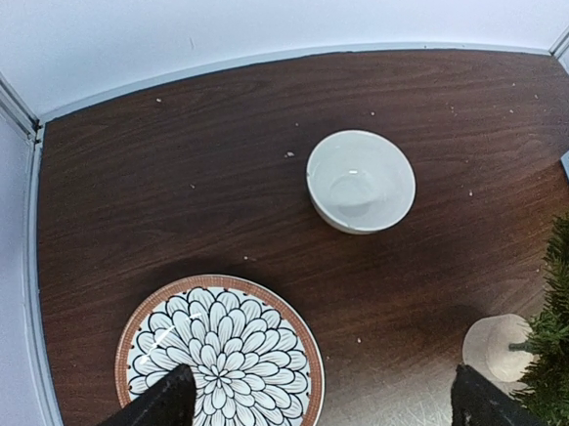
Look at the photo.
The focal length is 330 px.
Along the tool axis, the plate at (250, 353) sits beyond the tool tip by 16.1 centimetres.
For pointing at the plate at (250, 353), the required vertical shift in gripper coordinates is down.
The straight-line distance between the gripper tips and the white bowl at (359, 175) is 31.4 centimetres.
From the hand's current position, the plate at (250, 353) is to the left.
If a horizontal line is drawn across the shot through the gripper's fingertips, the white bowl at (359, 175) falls above it.
